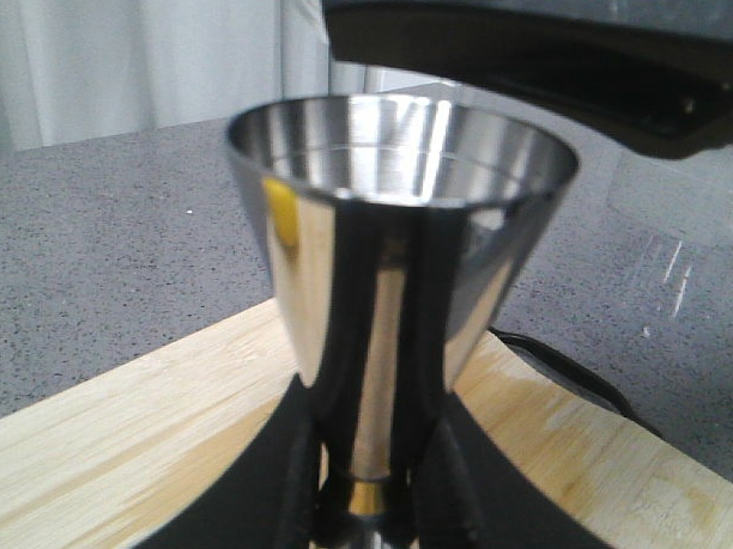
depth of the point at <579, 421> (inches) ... 11.0
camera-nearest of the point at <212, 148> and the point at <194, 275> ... point at <194, 275>
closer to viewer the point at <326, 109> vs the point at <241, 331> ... point at <326, 109>
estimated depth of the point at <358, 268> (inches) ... 2.6
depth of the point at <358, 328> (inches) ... 2.9
